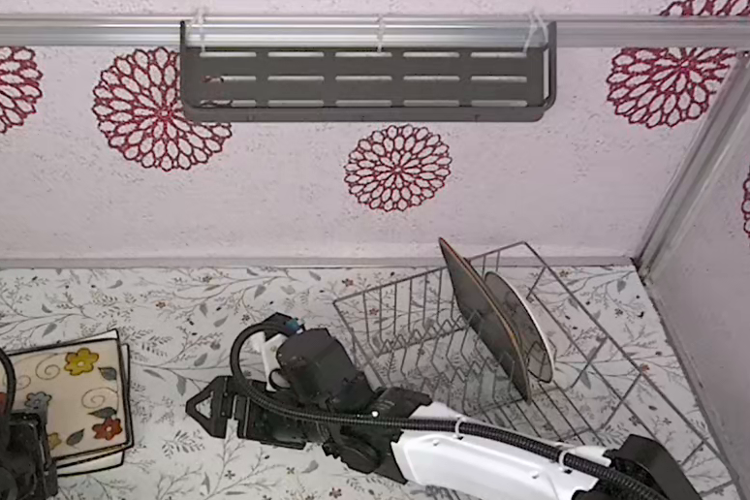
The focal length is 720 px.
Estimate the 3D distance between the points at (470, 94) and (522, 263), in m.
0.288
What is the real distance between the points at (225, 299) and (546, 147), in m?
0.559
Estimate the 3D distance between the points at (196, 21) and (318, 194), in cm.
35.7
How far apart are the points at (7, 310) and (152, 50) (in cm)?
47.9
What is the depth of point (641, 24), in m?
0.944
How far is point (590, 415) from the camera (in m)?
1.049
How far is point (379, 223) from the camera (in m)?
1.232
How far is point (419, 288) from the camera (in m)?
1.074
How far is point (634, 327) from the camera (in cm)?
115.5
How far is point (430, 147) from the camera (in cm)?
111.9
